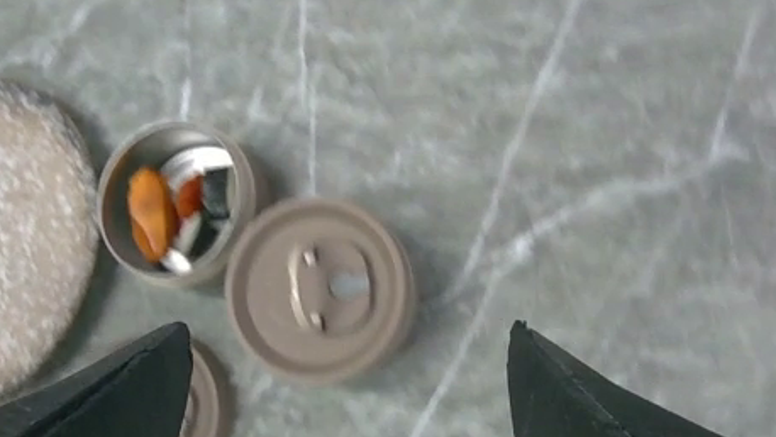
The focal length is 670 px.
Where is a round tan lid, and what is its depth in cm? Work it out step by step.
Location: (319, 288)
Edge pixels: (226, 292), (414, 292)
Size in the image = 414 − 226 = 188 px
Actual size ≈ 11.8 cm
Distance from the camera = focal length × actual size / size in the image = 670 × 11.8 / 188 = 42.1 cm
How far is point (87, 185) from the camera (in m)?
0.519
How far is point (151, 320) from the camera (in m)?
0.506
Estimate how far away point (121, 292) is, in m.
0.516
